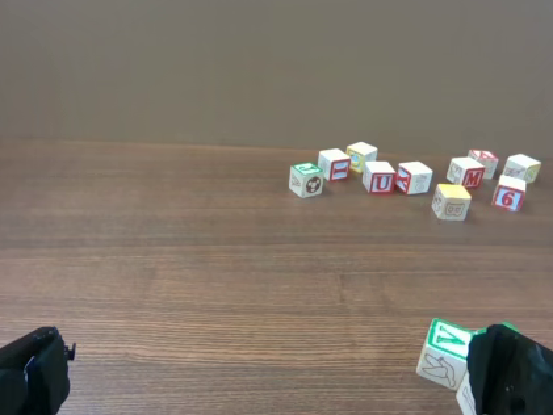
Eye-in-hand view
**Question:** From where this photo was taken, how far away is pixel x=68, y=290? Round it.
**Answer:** 14 in

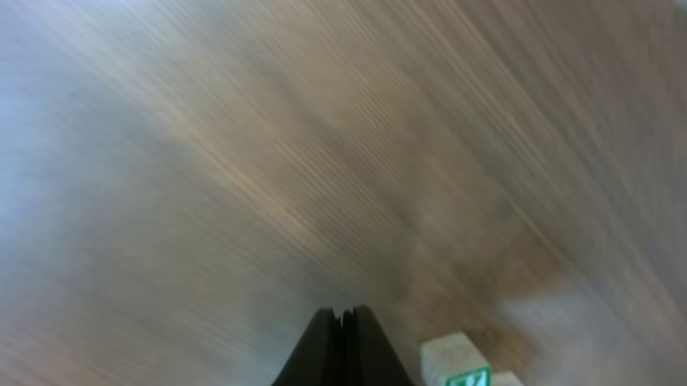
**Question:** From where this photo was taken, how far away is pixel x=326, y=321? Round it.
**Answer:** 3 in

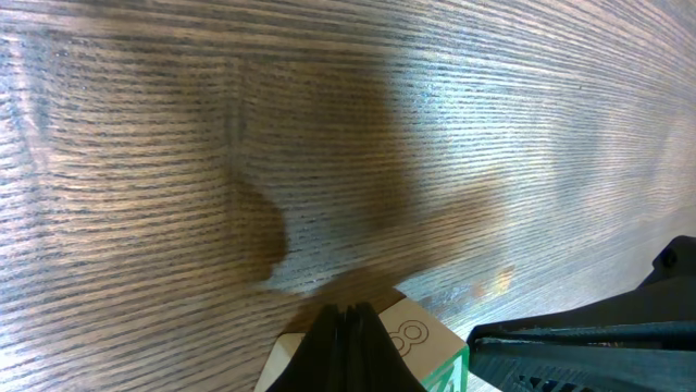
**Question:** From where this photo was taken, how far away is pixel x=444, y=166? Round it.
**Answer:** 5 in

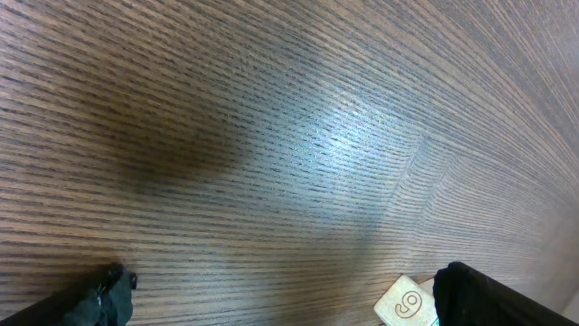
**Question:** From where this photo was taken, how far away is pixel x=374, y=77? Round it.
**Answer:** 5 in

